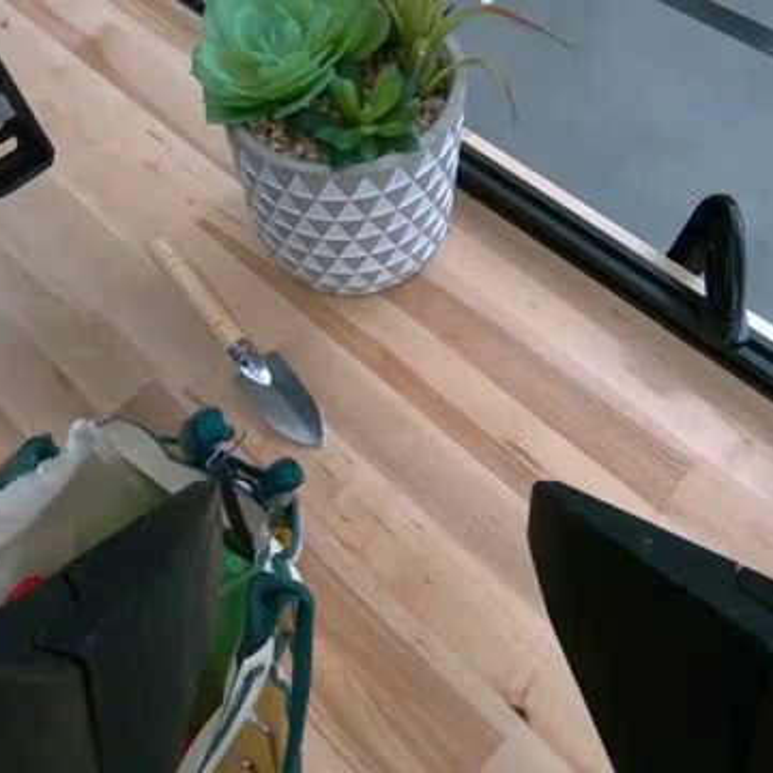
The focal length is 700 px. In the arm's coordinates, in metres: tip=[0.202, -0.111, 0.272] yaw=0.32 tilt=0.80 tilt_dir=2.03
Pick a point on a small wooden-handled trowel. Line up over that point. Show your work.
Small wooden-handled trowel: at (245, 355)
Going straight down, the gripper lands at: (422, 646)
Gap right in the image ≈ -0.101 m
Gap up in the image ≈ 0.173 m
Image right, in the arm's axes = (cos(yaw), sin(yaw)) = (cos(0.32), sin(0.32)) = (0.949, 0.315)
Image up, in the arm's axes = (-sin(yaw), cos(yaw)) = (-0.315, 0.949)
Move = gap right × image right + gap up × image up = -0.101 × (0.949, 0.315) + 0.173 × (-0.315, 0.949) = (-0.150, 0.132) m
Target = tip + move = (0.202, -0.111) + (-0.150, 0.132) = (0.052, 0.021) m
Distance to move = √((-0.150)² + 0.132²) = 0.200 m
Lined up already (within 0.02 m)? 0.200 ≥ 0.02, so no
